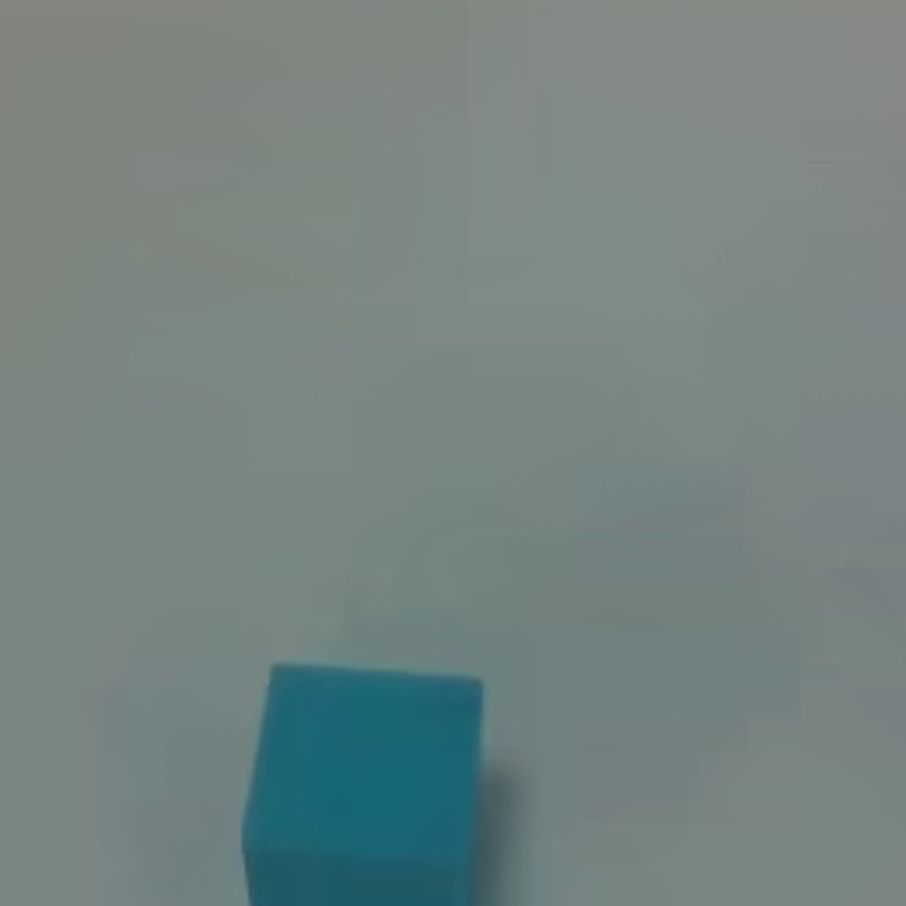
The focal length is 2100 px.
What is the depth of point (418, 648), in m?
0.471
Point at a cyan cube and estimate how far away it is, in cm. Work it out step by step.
Pixel: (365, 767)
Endpoints: (245, 804), (478, 822)
Apparent size = √((478 − 245)² + (822 − 804)²) = 234 px
Actual size ≈ 4.4 cm
Distance = focal length × actual size / apparent size = 2100 × 4.4 / 234 = 39.5 cm
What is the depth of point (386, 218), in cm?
56.4
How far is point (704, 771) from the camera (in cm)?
44.6
